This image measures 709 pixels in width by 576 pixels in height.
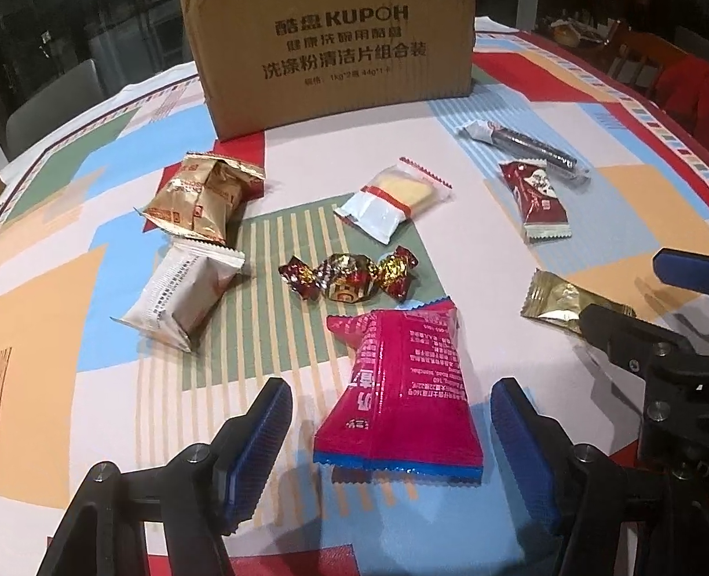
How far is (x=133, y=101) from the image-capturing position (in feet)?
1.570

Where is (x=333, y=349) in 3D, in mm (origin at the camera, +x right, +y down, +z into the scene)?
(-9, 27, 155)

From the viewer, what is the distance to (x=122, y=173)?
0.291m

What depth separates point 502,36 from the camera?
0.471 meters

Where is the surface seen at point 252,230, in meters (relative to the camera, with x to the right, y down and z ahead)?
(-0.062, -0.035, 0.208)

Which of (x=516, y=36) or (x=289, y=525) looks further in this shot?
(x=516, y=36)

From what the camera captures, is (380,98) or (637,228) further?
(380,98)

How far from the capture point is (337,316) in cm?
14.7

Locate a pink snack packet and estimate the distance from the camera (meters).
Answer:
(402, 390), 0.111 meters

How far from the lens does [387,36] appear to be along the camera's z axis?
0.757 feet

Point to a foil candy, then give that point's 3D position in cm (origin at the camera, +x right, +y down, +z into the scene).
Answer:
(347, 277), at (-0.3, -0.5, 16.0)

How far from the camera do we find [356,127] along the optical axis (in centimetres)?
26.9

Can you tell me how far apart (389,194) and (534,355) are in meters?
0.116

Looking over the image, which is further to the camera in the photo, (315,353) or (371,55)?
(371,55)

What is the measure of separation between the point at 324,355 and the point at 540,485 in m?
0.105

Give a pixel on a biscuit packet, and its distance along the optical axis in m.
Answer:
(394, 202), 0.192 m

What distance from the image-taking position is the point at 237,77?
0.234 metres

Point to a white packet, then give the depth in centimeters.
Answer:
(182,297), 15.4 centimeters

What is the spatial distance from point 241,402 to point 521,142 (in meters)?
0.236

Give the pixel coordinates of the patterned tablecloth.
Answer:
(32, 349)

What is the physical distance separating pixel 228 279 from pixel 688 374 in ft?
0.641

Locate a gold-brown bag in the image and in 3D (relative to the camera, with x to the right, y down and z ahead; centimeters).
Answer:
(203, 199), at (-8.6, -5.0, 18.5)

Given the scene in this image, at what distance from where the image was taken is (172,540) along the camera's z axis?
0.049 meters
